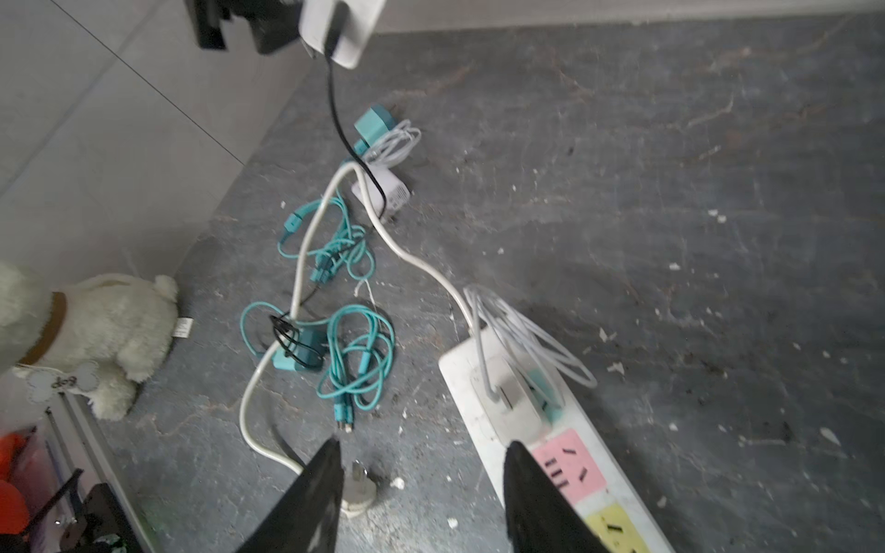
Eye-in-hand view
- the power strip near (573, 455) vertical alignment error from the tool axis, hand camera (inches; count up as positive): -3.9
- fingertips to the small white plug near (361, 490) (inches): 7.7
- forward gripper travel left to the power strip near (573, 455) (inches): 2.8
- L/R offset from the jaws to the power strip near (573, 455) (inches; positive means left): -3.7
